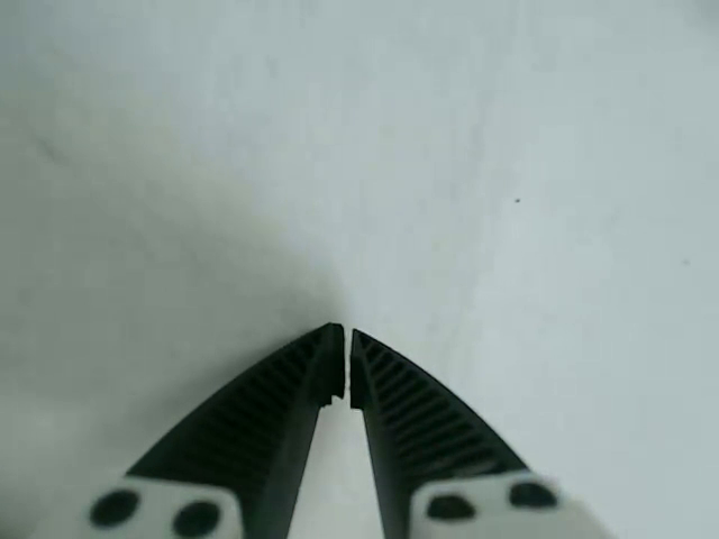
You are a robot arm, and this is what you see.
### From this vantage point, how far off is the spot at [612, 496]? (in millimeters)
148 mm or so.

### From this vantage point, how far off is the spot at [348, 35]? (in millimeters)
118 mm or so.

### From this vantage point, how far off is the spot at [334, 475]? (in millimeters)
130 mm or so.

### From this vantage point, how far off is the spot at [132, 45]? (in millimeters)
109 mm or so.

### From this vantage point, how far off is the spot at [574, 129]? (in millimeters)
132 mm or so.

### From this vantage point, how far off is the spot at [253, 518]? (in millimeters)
76 mm or so.

